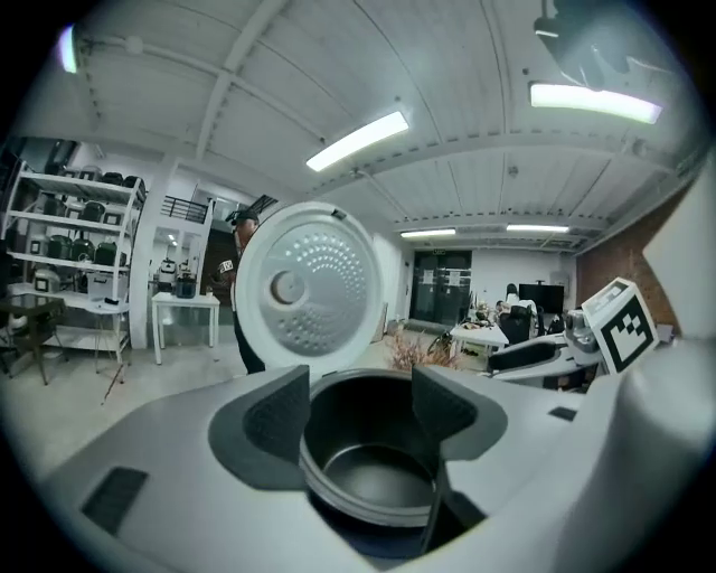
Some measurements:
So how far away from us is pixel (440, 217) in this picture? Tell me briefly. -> The camera is separated from pixel (440, 217) by 339.8 cm.
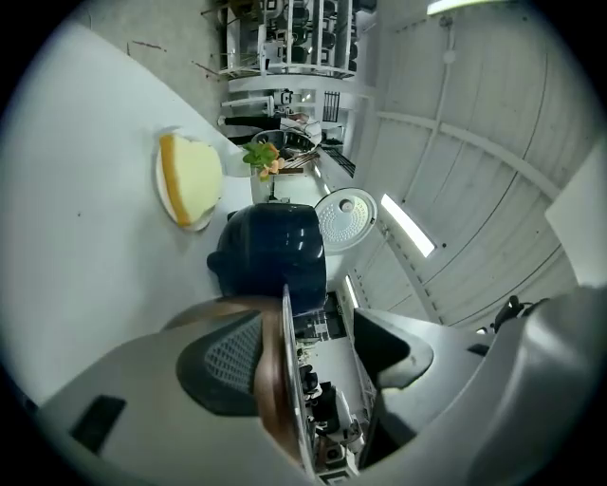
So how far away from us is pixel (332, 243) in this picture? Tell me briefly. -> The camera is separated from pixel (332, 243) by 56.6 cm.
